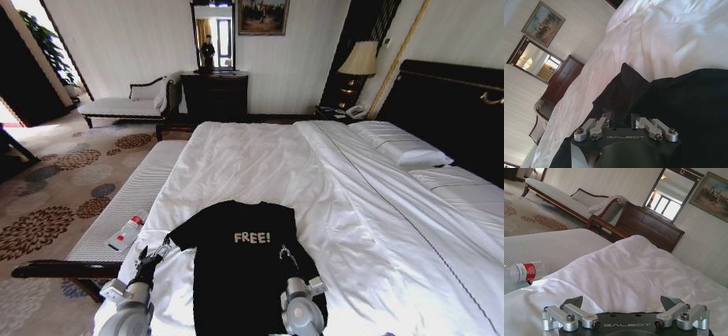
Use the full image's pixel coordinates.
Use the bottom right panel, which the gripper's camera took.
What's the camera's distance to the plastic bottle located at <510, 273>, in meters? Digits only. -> 0.532
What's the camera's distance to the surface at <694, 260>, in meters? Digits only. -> 3.493
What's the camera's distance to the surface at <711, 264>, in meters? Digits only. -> 3.426
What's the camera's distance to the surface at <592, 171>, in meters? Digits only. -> 3.712
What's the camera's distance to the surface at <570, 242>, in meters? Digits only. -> 1.193
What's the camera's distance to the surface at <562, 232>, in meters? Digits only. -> 1.312
